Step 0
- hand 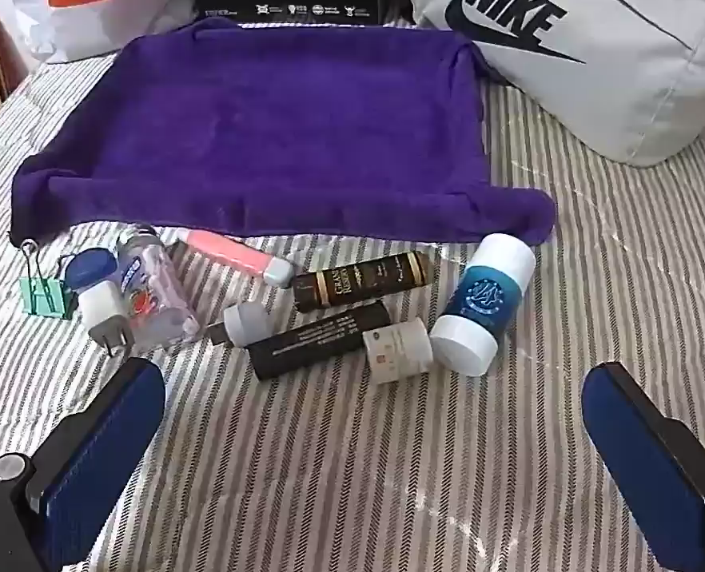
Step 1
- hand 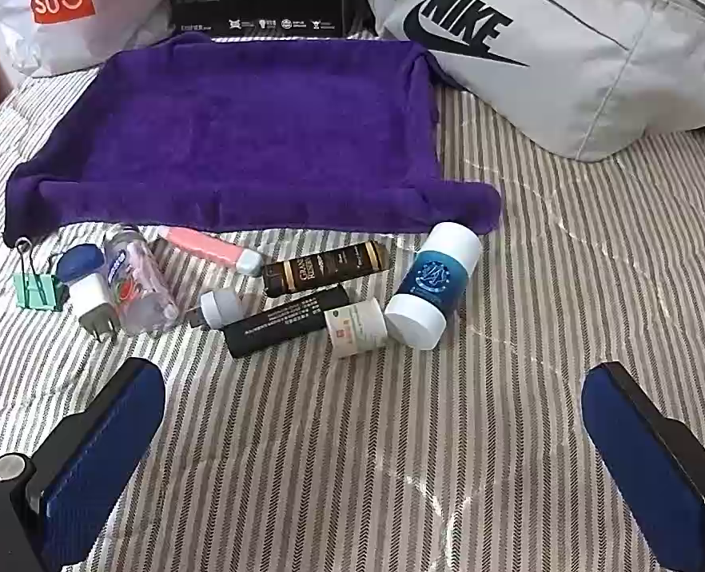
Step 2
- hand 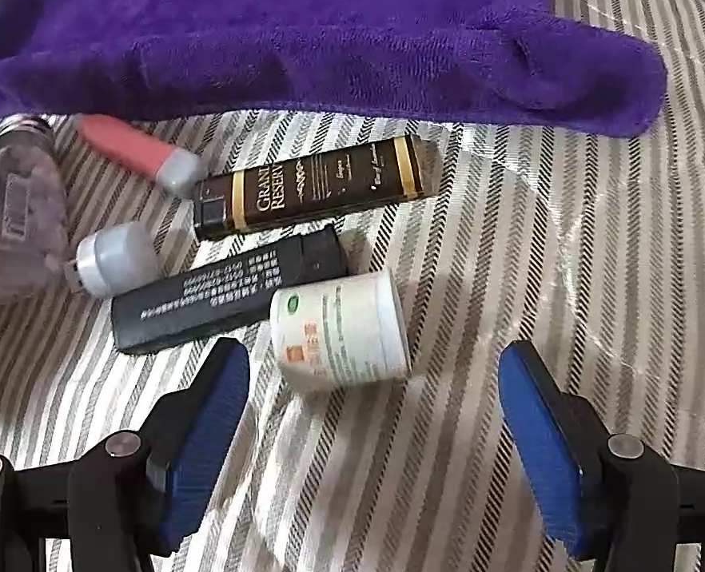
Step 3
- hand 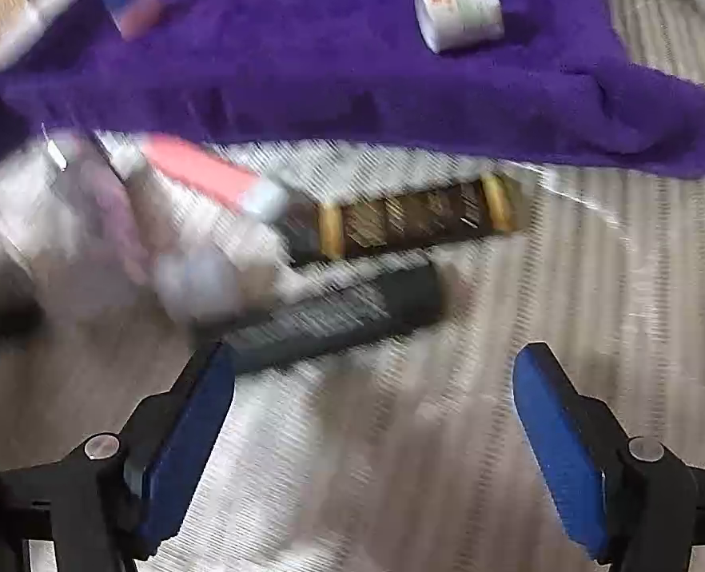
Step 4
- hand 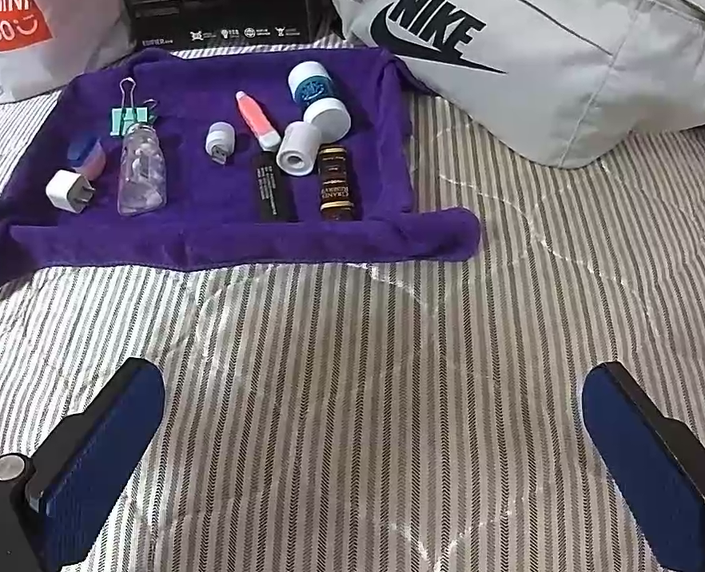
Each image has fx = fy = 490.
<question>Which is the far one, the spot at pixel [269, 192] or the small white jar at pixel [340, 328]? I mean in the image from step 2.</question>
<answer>spot at pixel [269, 192]</answer>
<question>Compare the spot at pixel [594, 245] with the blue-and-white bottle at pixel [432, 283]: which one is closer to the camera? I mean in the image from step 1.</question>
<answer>blue-and-white bottle at pixel [432, 283]</answer>
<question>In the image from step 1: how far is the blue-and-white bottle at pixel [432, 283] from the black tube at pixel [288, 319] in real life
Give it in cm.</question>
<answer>8.7</answer>
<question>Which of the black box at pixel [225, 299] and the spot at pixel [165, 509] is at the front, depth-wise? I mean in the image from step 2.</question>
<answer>spot at pixel [165, 509]</answer>
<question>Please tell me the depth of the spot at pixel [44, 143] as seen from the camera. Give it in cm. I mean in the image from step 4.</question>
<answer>37.6</answer>
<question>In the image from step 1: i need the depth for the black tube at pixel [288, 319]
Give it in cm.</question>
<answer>29.2</answer>
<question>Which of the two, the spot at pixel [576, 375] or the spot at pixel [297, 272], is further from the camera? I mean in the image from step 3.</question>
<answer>spot at pixel [297, 272]</answer>
